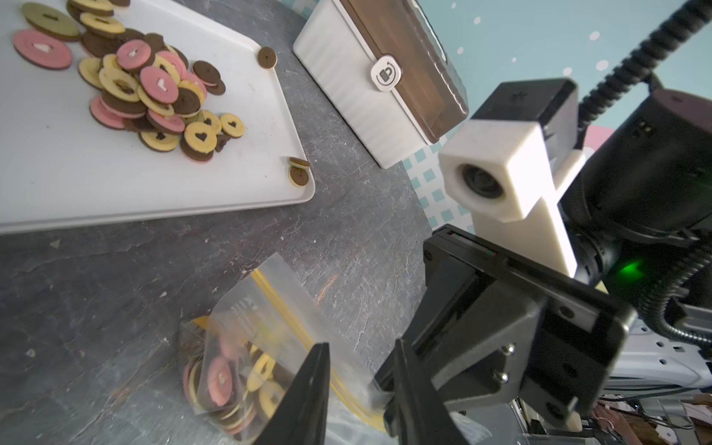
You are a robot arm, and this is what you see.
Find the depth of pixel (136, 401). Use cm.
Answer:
It's roughly 18.1 centimetres from the lens.
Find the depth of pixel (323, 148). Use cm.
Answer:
It's roughly 46.1 centimetres from the lens.
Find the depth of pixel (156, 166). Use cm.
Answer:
It's roughly 24.3 centimetres from the lens.
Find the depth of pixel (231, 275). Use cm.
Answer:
It's roughly 26.1 centimetres from the lens.
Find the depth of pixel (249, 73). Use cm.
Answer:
It's roughly 38.4 centimetres from the lens.
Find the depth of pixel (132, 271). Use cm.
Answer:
It's roughly 20.5 centimetres from the lens.
